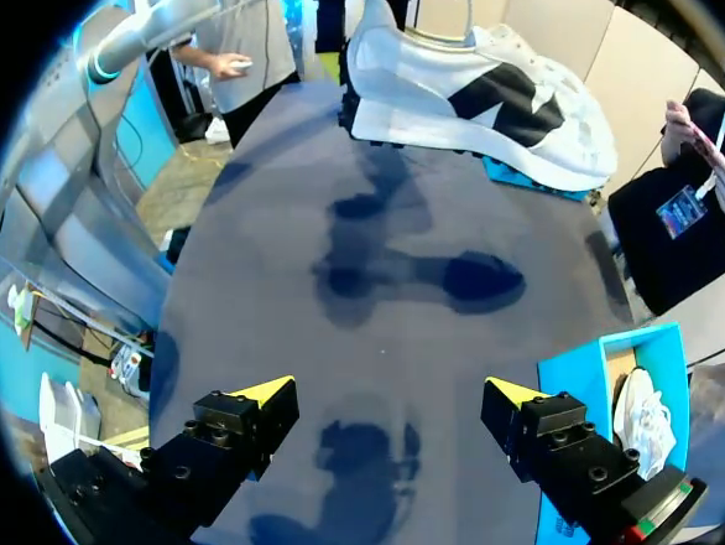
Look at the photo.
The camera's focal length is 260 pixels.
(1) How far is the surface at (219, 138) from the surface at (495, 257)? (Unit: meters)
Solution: They're about 2.427 m apart.
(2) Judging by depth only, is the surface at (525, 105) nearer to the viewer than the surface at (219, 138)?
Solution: yes
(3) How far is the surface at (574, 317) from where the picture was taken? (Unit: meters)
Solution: 0.354 m from the camera.
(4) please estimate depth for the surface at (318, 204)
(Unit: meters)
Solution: Roughly 0.473 m from the viewpoint.
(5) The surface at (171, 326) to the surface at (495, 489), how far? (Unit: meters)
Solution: Looks like 0.575 m.
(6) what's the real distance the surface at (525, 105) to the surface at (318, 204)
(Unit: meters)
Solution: approx 0.392 m
